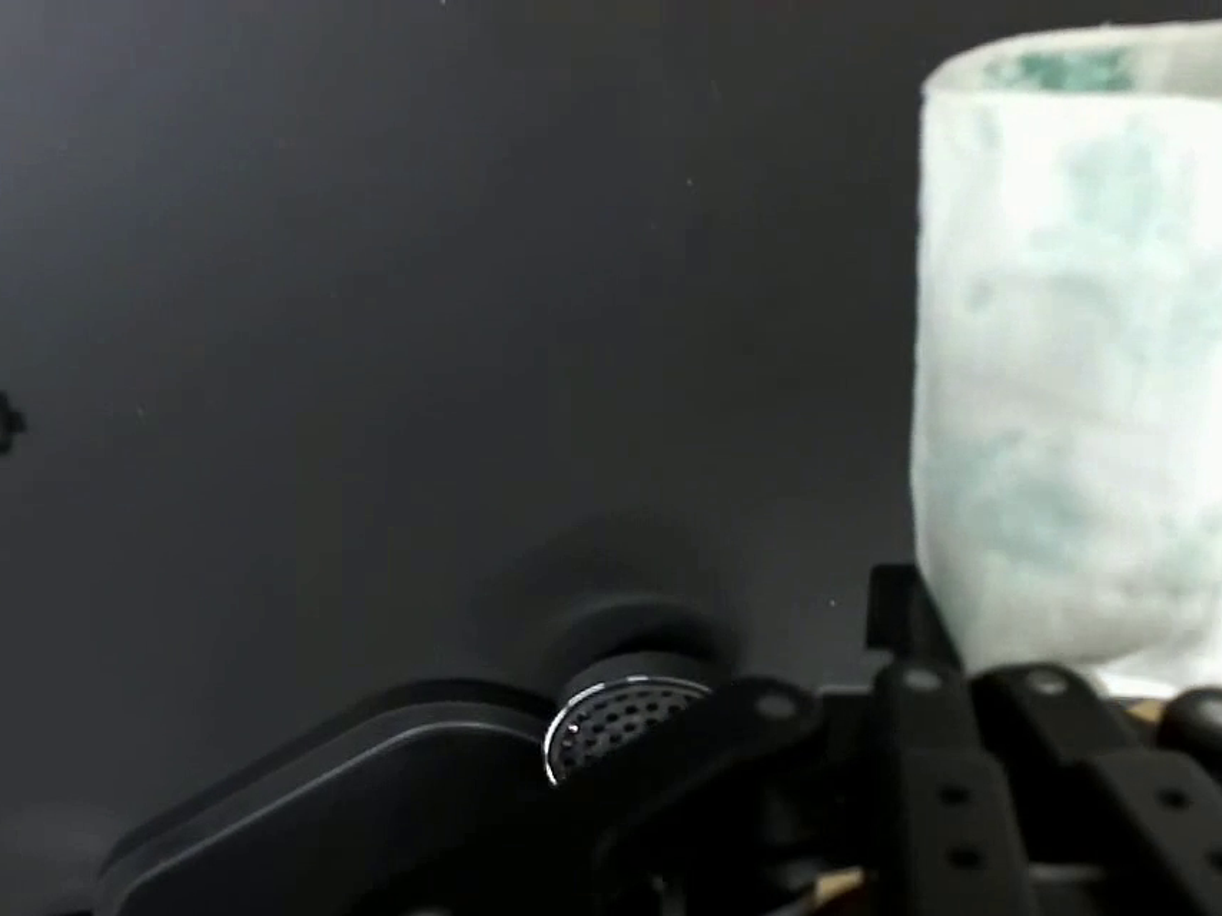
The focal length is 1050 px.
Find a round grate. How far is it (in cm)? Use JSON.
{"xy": [620, 706], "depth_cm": 42.1}
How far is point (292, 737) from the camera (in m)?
0.461
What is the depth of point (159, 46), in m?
0.307
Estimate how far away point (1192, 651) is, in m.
0.154
